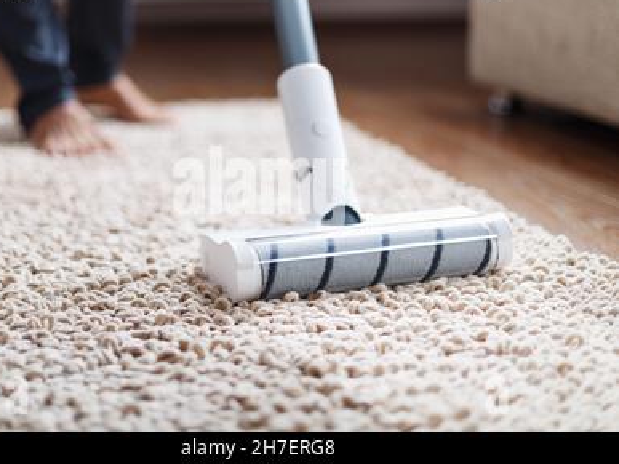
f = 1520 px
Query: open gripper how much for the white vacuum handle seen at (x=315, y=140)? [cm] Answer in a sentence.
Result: It measures about 4 centimeters.
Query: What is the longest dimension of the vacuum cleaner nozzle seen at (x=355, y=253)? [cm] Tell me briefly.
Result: 24 centimeters end to end.
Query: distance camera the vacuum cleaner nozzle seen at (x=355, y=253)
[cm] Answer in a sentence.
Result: I'd say 119 centimeters.
